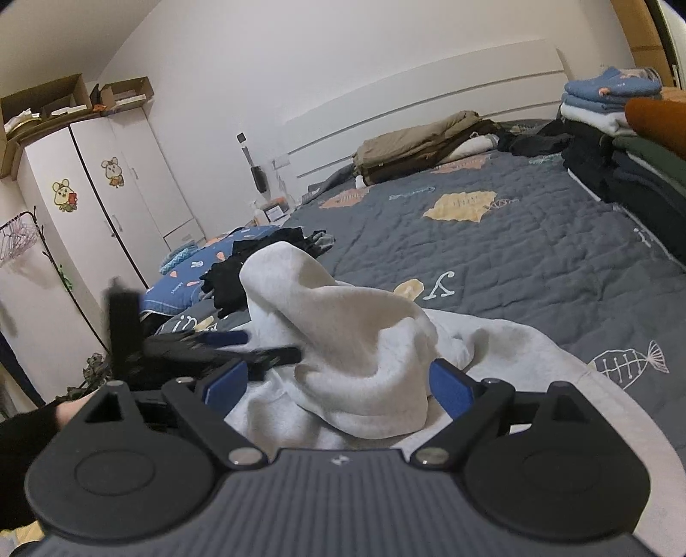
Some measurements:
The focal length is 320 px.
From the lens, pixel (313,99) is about 165.6 centimetres away.
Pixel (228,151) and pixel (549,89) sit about 207.4 centimetres from each other.
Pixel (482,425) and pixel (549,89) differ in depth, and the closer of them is pixel (482,425).
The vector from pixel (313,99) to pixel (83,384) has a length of 247.9 centimetres.
